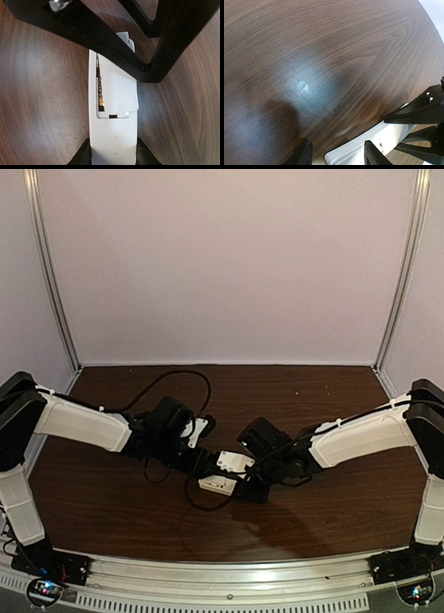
Prompt: Find the gripper displacement, left-right and up-down in the camera view, that aligns it with the remote control at x=113, y=137. No need to be exact.
Response: Left: 0.00 meters / up: 0.02 meters

Prompt: I'd like the distance from the camera to the loose white cover plate at x=118, y=89. No need to be exact.
Response: About 0.08 meters

Prompt: Where along the depth axis is the remote control at x=113, y=137, counting from the camera? No need to be exact.
Response: About 0.08 meters

